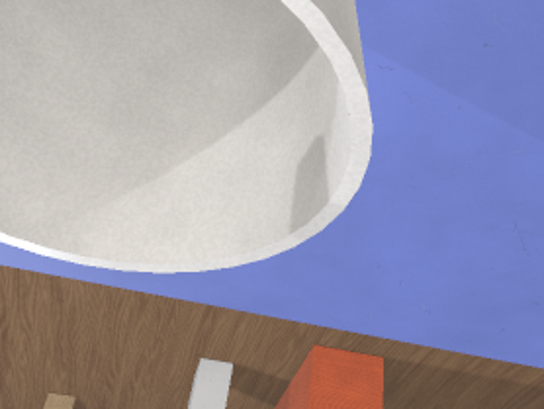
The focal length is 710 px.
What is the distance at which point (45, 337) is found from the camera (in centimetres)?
233.6

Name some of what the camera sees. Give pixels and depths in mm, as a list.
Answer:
- cup (100, 12): 161 mm

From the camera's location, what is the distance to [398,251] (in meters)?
0.284

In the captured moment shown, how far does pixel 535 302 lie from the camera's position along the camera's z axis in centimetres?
30.3

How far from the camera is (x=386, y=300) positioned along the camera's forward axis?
1.037ft

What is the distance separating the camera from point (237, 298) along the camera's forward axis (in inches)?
12.95

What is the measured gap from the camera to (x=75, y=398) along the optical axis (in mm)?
2687

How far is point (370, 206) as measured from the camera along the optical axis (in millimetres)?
262
